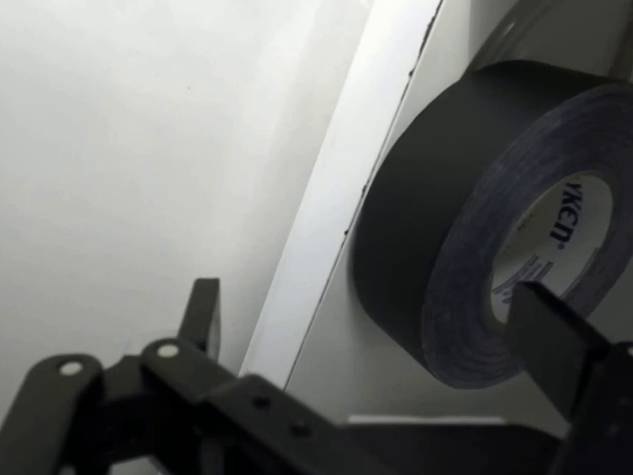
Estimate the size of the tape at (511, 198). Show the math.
True size: about 13.5 cm
Edges: (401, 345), (609, 80)
Size in the image = sqrt((609 - 401)^2 + (345 - 80)^2) = 337 px
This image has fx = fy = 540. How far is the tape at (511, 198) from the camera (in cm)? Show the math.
Distance from the camera = focal length * true size / size in the image = 540 * 13.5 / 337 = 21.6 cm
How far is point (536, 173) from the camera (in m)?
0.208
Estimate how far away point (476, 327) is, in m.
0.239
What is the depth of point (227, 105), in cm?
25.0
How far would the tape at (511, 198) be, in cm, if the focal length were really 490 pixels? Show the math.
Distance from the camera = focal length * true size / size in the image = 490 * 13.5 / 337 = 19.6 cm
